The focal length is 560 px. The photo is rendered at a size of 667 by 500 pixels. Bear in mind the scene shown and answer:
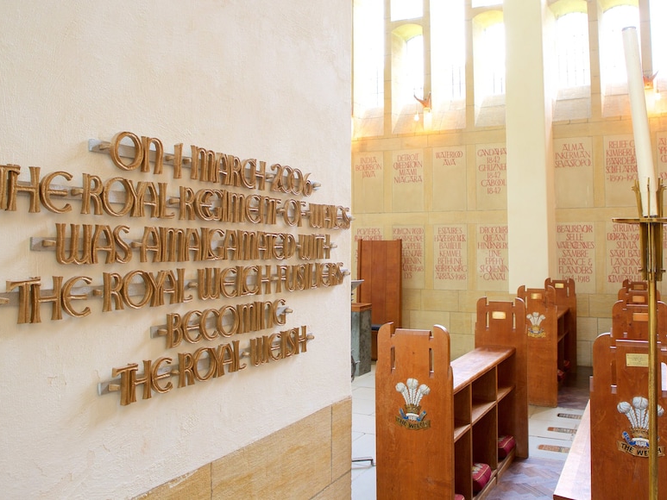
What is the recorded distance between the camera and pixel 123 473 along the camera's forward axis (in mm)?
1729

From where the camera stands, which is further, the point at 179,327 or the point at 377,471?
the point at 377,471

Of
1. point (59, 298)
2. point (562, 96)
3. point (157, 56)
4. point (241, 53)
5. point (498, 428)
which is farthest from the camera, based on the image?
point (562, 96)

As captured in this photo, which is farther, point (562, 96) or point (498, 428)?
point (562, 96)

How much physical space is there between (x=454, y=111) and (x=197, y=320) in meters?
9.24

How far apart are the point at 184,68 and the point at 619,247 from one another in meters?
8.49

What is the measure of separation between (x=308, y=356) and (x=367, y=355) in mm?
5793

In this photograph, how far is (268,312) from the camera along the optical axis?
233cm

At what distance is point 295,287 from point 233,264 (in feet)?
1.34

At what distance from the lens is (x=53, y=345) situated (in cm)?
154

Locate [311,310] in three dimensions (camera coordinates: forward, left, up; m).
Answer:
(2.64, 0.10, -0.29)

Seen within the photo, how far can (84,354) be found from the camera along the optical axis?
1629 mm

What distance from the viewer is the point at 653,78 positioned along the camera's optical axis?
8.62 meters

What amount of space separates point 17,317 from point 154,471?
0.70 meters

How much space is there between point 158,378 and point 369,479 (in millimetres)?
3000

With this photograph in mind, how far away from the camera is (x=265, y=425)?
7.69 ft

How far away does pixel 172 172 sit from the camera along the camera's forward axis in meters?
1.91

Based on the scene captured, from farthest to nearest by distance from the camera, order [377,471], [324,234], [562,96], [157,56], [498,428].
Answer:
[562,96], [498,428], [377,471], [324,234], [157,56]

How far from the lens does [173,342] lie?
6.20ft

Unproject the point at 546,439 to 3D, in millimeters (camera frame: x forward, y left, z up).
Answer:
(5286, -2023, -1797)

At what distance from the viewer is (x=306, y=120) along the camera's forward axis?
8.65ft

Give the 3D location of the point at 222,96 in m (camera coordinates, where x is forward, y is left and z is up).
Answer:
(2.13, 0.42, 0.58)
